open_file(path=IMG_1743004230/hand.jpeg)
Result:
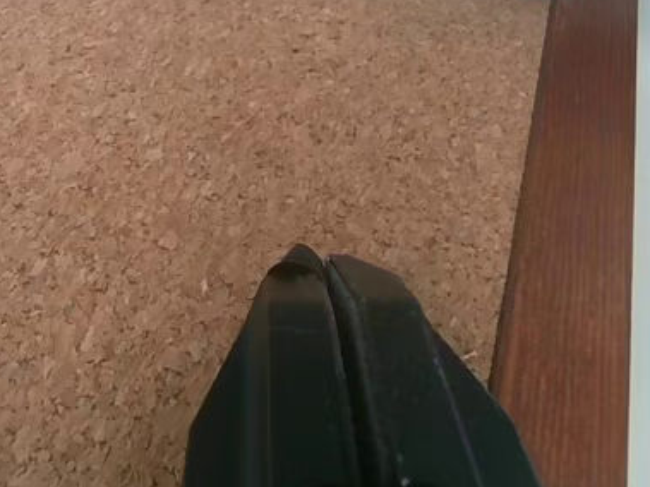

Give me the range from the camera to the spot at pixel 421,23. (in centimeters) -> 15.4
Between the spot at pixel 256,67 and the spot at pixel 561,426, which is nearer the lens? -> spot at pixel 561,426
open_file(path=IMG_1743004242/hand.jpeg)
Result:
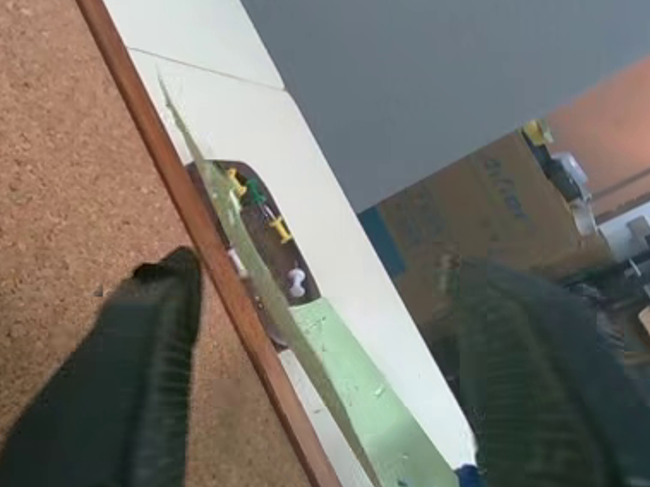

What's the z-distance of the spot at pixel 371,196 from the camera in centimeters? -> 73.5
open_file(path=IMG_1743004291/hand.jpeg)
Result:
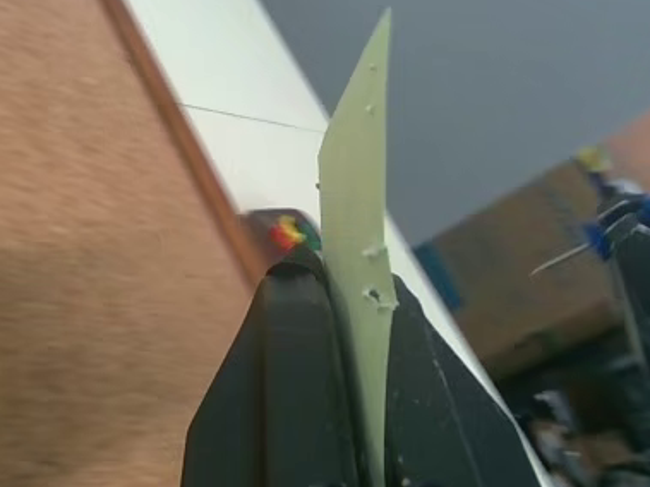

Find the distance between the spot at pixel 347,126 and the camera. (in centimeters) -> 8.2
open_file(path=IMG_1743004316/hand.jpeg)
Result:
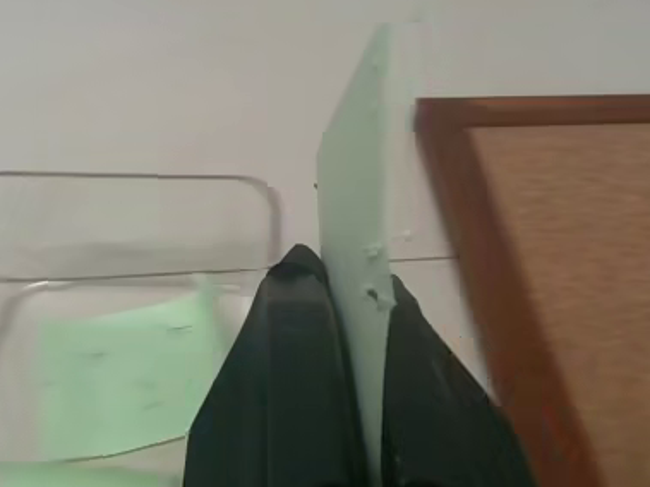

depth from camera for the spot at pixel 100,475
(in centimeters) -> 19.5
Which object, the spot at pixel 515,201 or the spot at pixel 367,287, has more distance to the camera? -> spot at pixel 515,201
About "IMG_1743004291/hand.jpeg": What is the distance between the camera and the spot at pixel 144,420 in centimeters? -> 17.0
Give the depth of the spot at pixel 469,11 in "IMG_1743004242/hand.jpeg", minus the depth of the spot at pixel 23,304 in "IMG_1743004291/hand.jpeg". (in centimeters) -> 50.8
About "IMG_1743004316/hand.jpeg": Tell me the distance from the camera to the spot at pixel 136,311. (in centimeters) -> 23.5
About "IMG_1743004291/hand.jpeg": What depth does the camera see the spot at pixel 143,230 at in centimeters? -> 21.4
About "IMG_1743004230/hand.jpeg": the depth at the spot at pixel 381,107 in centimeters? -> 13.6
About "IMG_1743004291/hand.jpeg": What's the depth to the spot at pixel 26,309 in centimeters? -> 15.4
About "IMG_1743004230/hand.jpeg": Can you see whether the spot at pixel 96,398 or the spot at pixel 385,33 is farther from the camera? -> spot at pixel 385,33
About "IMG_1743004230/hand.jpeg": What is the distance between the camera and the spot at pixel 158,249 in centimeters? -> 11.3
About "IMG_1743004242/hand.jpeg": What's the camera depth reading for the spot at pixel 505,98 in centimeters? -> 69.2
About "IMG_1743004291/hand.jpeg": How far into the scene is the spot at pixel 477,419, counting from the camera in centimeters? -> 6.7
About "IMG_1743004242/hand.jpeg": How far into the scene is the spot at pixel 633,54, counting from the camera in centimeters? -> 66.4
